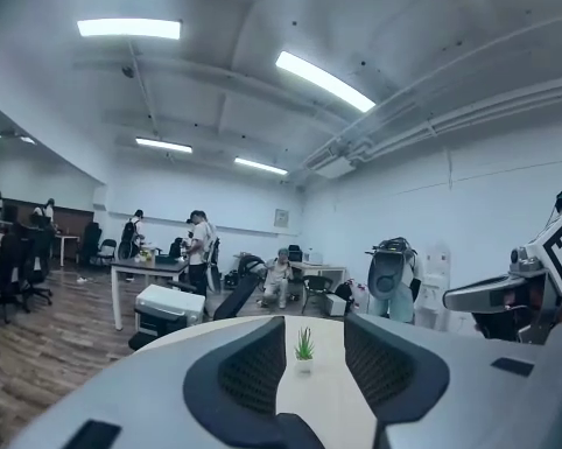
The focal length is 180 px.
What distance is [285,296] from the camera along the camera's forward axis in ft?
9.714

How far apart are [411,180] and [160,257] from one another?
12.672 feet

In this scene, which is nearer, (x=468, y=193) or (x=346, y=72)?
(x=468, y=193)

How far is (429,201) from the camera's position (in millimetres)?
2014

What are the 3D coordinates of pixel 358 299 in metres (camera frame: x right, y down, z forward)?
(1.283, 1.274, 2.628)

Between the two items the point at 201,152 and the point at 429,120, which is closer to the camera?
the point at 429,120

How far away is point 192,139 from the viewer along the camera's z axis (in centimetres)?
355.9

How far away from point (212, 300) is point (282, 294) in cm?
129.2

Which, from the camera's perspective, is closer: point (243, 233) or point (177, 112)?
point (177, 112)

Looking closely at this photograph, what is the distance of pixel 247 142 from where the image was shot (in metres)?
3.966

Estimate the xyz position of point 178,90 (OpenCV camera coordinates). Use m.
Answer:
(-1.837, -2.297, 2.485)

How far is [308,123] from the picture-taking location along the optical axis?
2.915 m

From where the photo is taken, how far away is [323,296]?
2799mm

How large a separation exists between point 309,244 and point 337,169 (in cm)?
221.5

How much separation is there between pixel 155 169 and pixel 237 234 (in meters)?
2.774

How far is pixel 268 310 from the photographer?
9.018ft

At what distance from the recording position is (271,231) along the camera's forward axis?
5.192 m

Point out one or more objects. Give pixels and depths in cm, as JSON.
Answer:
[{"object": "plant", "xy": [303, 346], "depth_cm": 45.4}]
